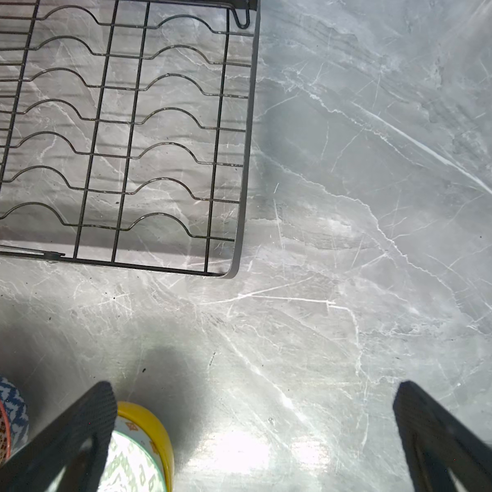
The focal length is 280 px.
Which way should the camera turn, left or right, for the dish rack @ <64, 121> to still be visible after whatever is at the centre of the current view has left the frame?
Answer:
left
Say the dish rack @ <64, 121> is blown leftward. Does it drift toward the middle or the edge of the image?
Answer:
the edge
